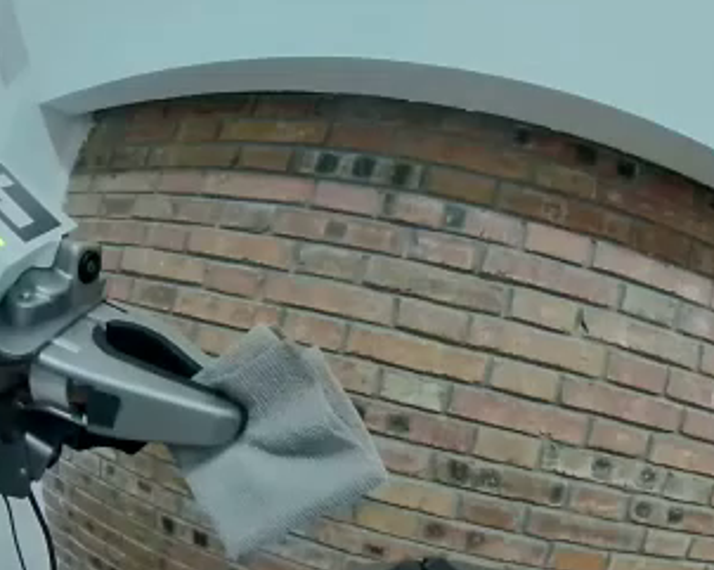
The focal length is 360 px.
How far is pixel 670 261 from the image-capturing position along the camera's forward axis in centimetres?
48.8

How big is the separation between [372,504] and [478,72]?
698 millimetres

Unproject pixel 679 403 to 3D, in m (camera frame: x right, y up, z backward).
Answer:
(0.552, -0.170, -0.436)

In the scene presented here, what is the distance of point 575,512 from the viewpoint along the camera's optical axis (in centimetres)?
44.4

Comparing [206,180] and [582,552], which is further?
[206,180]

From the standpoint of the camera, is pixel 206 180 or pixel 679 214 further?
pixel 206 180

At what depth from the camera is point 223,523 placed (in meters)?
0.166

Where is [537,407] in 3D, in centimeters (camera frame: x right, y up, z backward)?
(29.1, -18.9, -50.2)

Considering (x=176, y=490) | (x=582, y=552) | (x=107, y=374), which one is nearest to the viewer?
(x=107, y=374)

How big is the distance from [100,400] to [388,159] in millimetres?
589

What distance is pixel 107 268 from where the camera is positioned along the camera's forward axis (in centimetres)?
78.1

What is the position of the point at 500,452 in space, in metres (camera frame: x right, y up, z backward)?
(0.230, -0.267, -0.502)

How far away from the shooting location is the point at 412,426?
1.796 feet

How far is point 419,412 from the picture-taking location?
549 millimetres

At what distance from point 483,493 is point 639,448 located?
0.954 ft

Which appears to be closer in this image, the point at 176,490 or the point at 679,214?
the point at 679,214

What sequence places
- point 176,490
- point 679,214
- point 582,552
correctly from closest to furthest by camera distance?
point 582,552 → point 679,214 → point 176,490

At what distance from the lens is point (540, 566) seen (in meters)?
0.437

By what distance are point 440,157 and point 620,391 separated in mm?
505

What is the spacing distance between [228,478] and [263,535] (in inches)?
1.46

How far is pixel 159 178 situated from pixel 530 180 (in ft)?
2.430

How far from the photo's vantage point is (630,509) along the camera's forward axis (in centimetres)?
41.7

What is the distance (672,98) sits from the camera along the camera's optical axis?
400 millimetres
